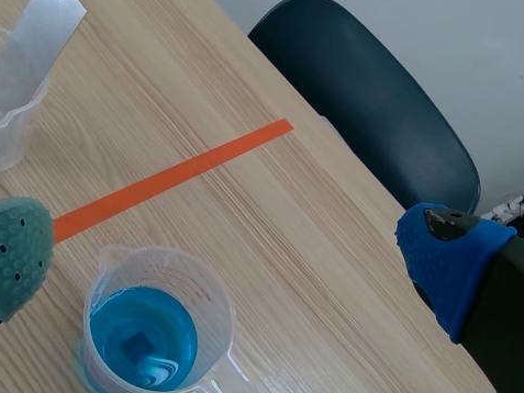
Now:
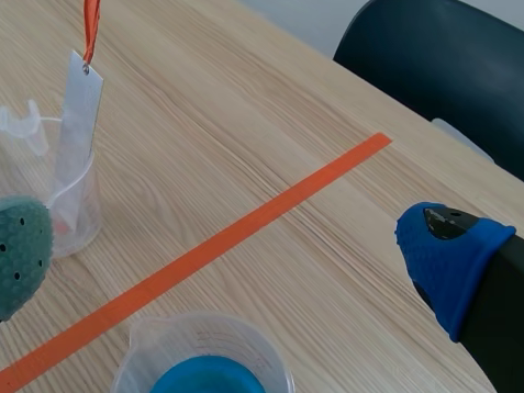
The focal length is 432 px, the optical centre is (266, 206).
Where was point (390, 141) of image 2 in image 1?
[292, 128]
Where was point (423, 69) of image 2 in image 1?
[323, 72]
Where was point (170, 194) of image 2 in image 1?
[97, 133]
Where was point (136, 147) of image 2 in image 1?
[60, 76]
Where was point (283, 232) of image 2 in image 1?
[201, 189]
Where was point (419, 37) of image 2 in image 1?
[325, 44]
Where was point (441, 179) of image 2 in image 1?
[326, 169]
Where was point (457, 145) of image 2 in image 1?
[340, 144]
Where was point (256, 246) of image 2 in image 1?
[177, 198]
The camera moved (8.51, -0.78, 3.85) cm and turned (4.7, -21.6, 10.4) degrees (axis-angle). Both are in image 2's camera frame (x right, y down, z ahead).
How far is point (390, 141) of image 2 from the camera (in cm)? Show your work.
In image 1: (292, 128)
Lens distortion: small
Without the rotation = (292, 128) rotated by (-4.7, 21.6, -10.4) degrees = (452, 139)
Parallax in x = 452 - 390 = 62 px
Pixels from centre = 452 - 266 = 186 px
Depth = (focal length · move right - pixels from centre · move ahead) / parallax = (432 · 8.51 - 186 · 3.85) / 62 = (3676.32 - 716.1) / 62 = 2960.22 / 62 = 47.7 cm
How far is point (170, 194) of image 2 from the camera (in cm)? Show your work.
In image 1: (97, 133)
Lens distortion: small
Without the rotation = (97, 133) rotated by (-4.7, 21.6, -10.4) degrees = (261, 188)
Parallax in x = 261 - 170 = 91 px
Pixels from centre = 261 - 266 = -5 px
Depth = (focal length · move right - pixels from centre · move ahead) / parallax = (432 · 8.51 - (-5) · 3.85) / 91 = (3676.32 - (-19.25)) / 91 = 3695.57 / 91 = 40.6 cm
